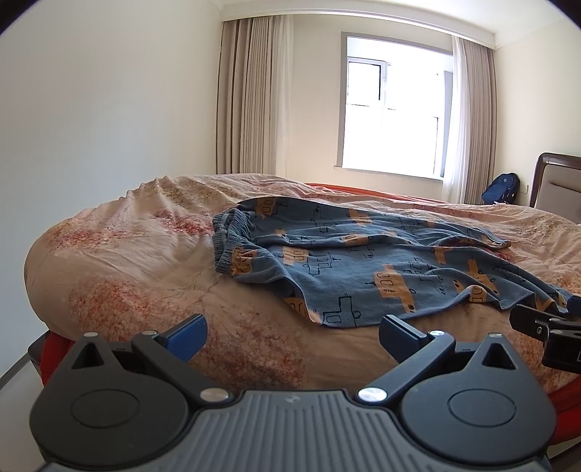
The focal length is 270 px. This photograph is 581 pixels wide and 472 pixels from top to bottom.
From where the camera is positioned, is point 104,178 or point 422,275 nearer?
point 422,275

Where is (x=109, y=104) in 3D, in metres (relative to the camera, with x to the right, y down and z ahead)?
(-1.094, -0.879, 1.148)

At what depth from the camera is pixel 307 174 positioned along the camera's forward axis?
9.423ft

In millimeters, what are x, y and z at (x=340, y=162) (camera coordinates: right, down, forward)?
(507, -974, 2780)

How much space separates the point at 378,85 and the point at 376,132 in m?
0.684

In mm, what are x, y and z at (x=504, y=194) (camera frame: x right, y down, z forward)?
(1991, -547, 1923)

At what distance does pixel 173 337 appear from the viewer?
0.099m

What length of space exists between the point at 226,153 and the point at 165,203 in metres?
2.451

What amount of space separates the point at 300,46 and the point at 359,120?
124.3 centimetres

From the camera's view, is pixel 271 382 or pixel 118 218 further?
pixel 118 218

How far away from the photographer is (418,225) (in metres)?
0.565

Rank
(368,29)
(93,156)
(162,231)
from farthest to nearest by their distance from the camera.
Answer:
(368,29) > (93,156) > (162,231)

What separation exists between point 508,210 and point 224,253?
0.964 m

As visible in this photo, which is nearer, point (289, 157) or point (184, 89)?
point (184, 89)

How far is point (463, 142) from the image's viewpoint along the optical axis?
2.327 m

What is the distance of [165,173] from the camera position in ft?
6.283

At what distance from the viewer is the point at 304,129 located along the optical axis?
2.702m

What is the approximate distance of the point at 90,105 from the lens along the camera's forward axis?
1002 millimetres

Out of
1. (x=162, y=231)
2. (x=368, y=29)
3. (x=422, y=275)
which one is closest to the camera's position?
(x=422, y=275)

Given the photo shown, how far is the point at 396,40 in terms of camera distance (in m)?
2.149

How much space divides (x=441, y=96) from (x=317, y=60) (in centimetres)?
178.5

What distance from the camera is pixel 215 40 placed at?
6.984 feet

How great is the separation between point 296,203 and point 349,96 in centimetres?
326.1
